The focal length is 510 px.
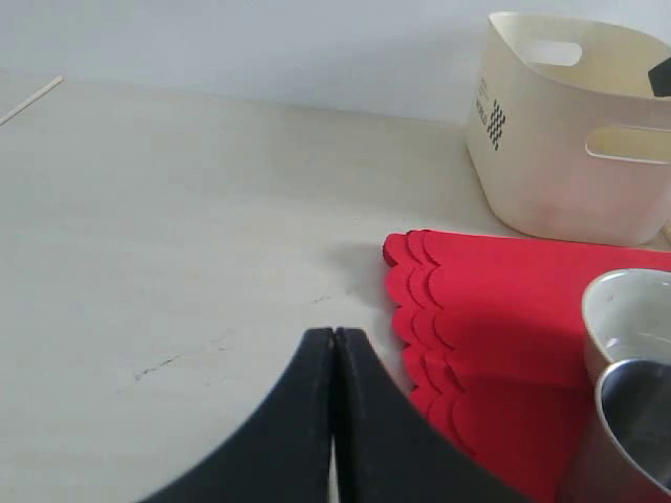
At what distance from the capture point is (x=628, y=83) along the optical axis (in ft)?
1.852

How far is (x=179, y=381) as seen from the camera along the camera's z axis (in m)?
0.314

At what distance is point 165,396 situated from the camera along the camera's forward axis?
30.5 cm

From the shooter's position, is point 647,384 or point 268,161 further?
point 268,161

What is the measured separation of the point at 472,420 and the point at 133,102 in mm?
532

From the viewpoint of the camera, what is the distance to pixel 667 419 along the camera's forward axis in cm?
26.1

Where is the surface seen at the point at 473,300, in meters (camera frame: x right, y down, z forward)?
(0.103, 0.053, 0.380)

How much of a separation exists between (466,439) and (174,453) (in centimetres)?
16.0

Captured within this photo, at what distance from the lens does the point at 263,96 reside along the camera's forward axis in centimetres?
66.4

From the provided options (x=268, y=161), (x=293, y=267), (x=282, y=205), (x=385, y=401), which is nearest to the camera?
(x=385, y=401)

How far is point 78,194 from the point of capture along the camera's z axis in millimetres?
464

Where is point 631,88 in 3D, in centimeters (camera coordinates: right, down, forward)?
(32.0, -15.0, 56.0)

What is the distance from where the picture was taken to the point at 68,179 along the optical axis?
0.481m

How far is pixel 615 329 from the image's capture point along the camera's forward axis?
1.164 ft

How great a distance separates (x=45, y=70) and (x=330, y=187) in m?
0.427

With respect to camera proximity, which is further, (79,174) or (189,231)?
(79,174)

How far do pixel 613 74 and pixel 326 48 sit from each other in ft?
1.073

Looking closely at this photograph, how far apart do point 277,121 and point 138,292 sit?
0.318 meters

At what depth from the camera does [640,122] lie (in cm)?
38.9

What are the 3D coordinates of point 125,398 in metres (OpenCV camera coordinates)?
(-0.121, 0.099, 0.301)

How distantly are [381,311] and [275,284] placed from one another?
8.2 cm

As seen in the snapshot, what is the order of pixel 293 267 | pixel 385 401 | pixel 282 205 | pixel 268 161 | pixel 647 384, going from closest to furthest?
pixel 385 401, pixel 647 384, pixel 293 267, pixel 282 205, pixel 268 161

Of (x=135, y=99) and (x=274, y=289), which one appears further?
(x=135, y=99)
